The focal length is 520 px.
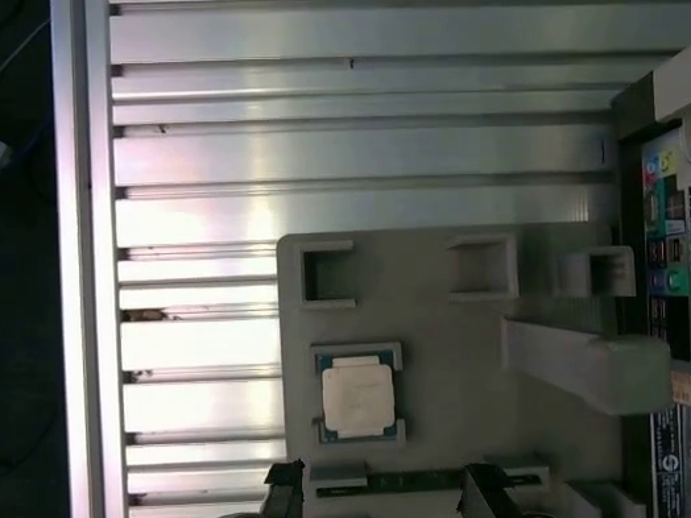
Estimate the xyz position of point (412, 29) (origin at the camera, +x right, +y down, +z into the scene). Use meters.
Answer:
(0.043, -0.149, 0.344)

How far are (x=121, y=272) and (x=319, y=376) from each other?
0.144 meters

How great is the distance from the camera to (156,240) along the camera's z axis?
1.102 feet

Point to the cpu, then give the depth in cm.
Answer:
(356,398), 31.2 cm

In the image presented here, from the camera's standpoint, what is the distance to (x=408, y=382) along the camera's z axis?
32.7 cm

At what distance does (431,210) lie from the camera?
1.108ft

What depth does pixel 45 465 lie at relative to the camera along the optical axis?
1112mm

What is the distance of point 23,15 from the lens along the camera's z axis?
1.169m

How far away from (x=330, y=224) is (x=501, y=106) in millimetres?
137

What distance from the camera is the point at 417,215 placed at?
337 mm

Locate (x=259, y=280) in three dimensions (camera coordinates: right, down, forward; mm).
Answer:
(-55, 14, 336)

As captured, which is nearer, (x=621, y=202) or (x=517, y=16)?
(x=621, y=202)

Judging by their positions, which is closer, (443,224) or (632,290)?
(632,290)

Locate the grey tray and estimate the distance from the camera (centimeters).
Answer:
[459,342], 32.9 centimeters

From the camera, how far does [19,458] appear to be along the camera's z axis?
1113mm

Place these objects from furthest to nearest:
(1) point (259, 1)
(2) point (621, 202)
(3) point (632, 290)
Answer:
1. (1) point (259, 1)
2. (2) point (621, 202)
3. (3) point (632, 290)

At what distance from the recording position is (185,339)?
33.4 centimetres

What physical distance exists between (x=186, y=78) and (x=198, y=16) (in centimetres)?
4.1

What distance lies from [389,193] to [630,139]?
0.497 ft
